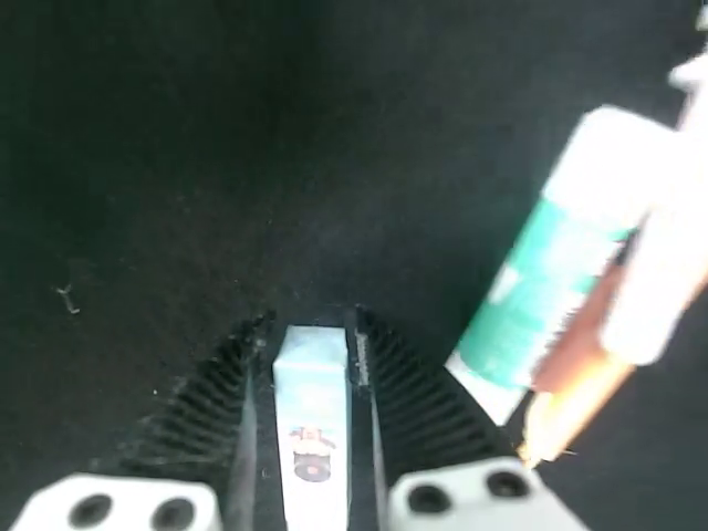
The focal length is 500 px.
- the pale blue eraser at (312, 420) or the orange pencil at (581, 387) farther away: orange pencil
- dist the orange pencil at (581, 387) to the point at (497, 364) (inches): 1.0
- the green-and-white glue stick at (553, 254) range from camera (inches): 4.7
